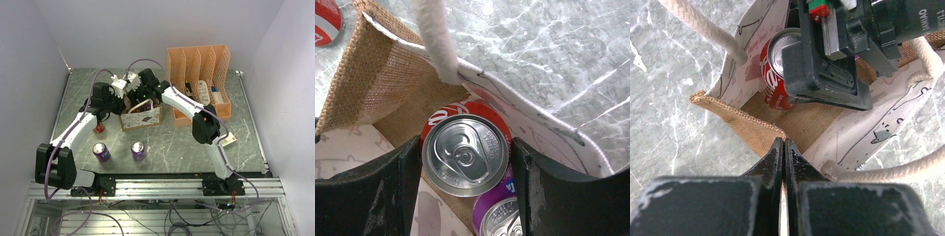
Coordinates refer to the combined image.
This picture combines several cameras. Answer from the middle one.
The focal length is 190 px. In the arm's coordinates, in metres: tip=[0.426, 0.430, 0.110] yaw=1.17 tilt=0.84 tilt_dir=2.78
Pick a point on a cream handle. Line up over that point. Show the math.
Cream handle: pixel (435, 44)
Going straight down, the gripper lands at: (472, 138)
Offset right in the image ≈ -0.011 m
Offset up in the image ≈ 0.049 m
Image right, in the arm's axes = (cos(yaw), sin(yaw)) = (cos(1.17), sin(1.17)) = (0.390, 0.921)
Image up, in the arm's axes = (-sin(yaw), cos(yaw)) = (-0.921, 0.390)
Move = offset right × image right + offset up × image up = -0.011 × (0.390, 0.921) + 0.049 × (-0.921, 0.390) = (-0.049, 0.009) m
Goal = tip + move = (0.426, 0.430) + (-0.049, 0.009) = (0.377, 0.439) m
Distance to move = √((-0.049)² + 0.009²) = 0.050 m
Lined up to begin with (within 0.02 m)? 0.050 ≥ 0.02, so no
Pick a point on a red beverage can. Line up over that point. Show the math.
Red beverage can: pixel (465, 154)
Going straight down, the gripper lands at: (472, 138)
Offset right in the image ≈ -0.002 m
Offset up in the image ≈ -0.005 m
Image right, in the arm's axes = (cos(yaw), sin(yaw)) = (cos(1.17), sin(1.17)) = (0.390, 0.921)
Image up, in the arm's axes = (-sin(yaw), cos(yaw)) = (-0.921, 0.390)
Move = offset right × image right + offset up × image up = -0.002 × (0.390, 0.921) + (-0.005) × (-0.921, 0.390) = (0.004, -0.004) m
Goal = tip + move = (0.426, 0.430) + (0.004, -0.004) = (0.430, 0.426) m
Distance to move = √(0.004² + (-0.004)²) = 0.006 m
Lined up to begin with (within 0.02 m)? 0.006 < 0.02, so yes
